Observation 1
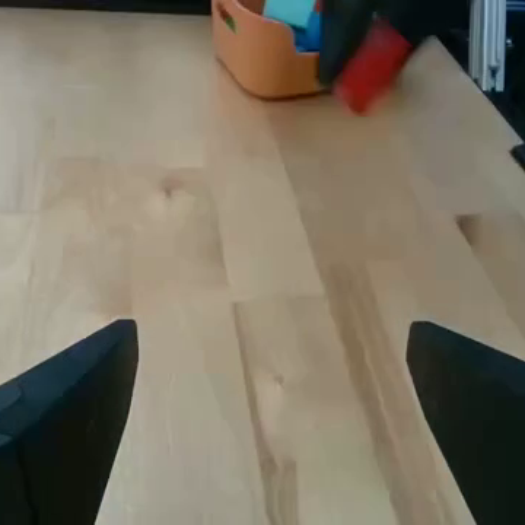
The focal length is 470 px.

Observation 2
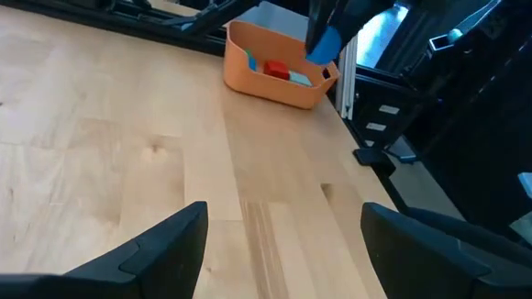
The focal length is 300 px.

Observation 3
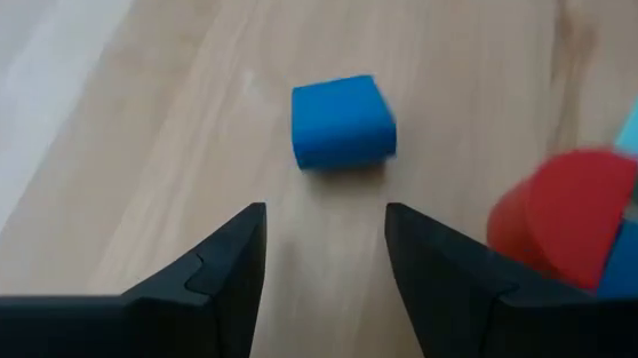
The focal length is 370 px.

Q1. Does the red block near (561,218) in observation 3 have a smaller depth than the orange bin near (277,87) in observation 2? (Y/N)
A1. Y

